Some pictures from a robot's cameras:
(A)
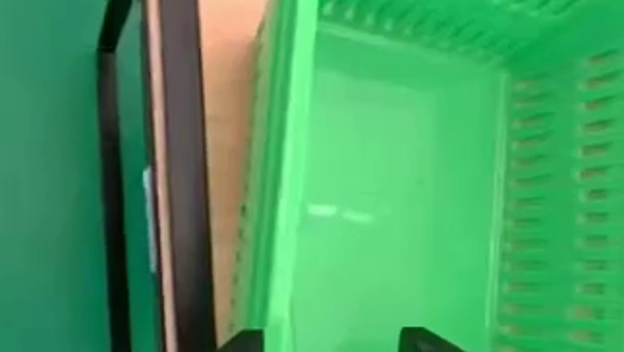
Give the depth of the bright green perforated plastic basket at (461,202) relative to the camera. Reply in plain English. Its depth is about 21.9 cm.
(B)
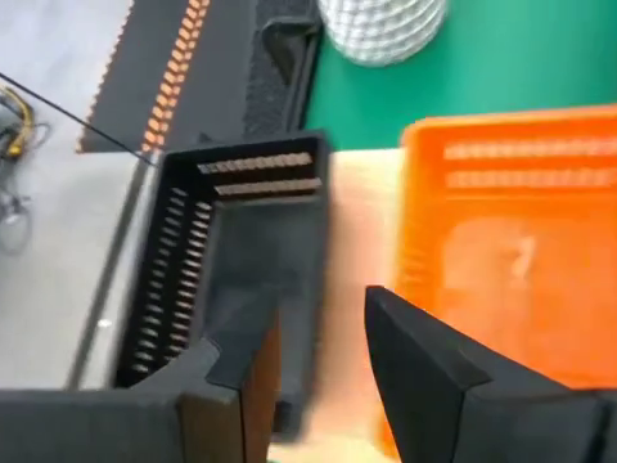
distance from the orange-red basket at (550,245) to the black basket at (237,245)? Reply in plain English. They're about 18.6 cm apart.
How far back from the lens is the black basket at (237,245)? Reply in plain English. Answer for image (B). About 28.6 cm from the camera.
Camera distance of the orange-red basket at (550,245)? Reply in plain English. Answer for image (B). It's about 22.1 cm away.
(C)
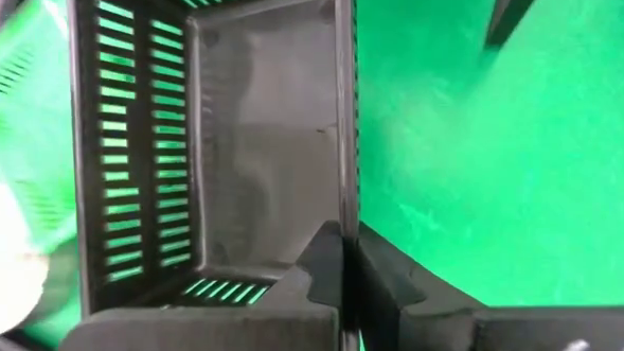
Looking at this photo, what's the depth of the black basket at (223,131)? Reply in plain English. Looks like 17.6 cm.
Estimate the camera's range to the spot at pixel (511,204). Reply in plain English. It's about 22.0 cm away.
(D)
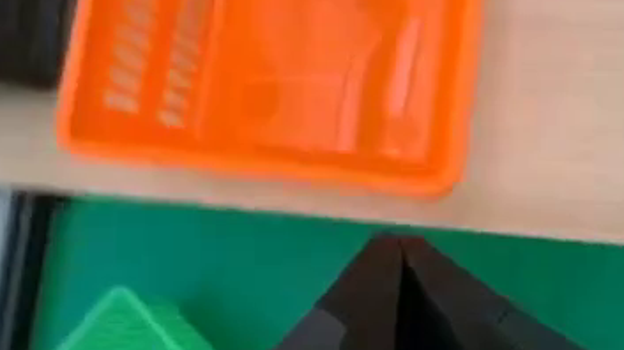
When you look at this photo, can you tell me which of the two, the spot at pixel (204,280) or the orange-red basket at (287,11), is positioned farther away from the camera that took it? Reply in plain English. The more distant is the spot at pixel (204,280).
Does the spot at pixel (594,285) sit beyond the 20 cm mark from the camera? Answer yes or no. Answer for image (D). Yes
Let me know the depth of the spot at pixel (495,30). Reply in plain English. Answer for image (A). 20.9 cm, roughly.
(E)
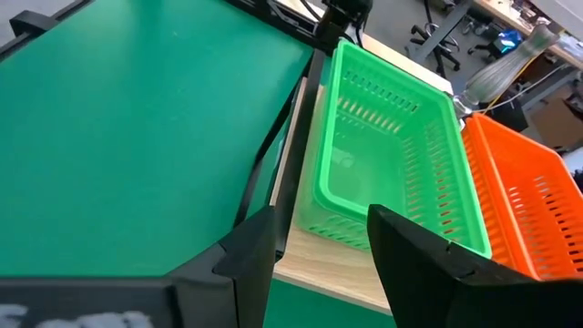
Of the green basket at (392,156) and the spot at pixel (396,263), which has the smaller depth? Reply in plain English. Closer: the spot at pixel (396,263)
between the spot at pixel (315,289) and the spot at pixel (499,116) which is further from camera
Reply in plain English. The spot at pixel (499,116), it's more distant.
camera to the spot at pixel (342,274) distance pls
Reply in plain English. Maybe 19.2 cm.
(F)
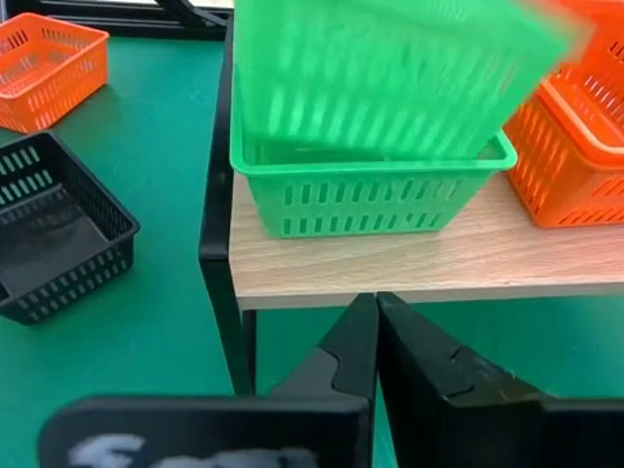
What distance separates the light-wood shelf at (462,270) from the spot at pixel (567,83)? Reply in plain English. I'd say 19.0 cm.
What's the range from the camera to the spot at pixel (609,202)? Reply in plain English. Looks like 19.2 cm.
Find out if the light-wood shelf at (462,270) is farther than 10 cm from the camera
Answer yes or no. Yes
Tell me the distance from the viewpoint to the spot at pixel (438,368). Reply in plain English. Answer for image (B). The camera is 6.5 cm from the spot at pixel (438,368).
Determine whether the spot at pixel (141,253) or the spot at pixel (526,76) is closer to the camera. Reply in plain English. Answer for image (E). The spot at pixel (141,253) is closer.
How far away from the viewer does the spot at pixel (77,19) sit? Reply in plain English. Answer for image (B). Roughly 225.1 cm.
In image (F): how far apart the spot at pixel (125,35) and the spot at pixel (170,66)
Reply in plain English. Just about 10.8 cm.
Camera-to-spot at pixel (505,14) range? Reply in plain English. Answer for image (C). Somewhere near 19.1 cm.
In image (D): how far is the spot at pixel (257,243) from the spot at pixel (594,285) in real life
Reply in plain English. Somewhere around 19.7 cm.
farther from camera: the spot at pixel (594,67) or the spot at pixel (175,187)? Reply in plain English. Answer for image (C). The spot at pixel (594,67) sits farther back.
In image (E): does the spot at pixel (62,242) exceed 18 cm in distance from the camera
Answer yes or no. Yes
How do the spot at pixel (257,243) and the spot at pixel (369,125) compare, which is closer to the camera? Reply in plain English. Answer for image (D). Pretty sure it's the spot at pixel (369,125).
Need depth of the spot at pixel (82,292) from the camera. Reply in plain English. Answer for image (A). 30.8 cm from the camera.
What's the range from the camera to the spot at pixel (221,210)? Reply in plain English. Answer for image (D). Looks like 37.5 cm.
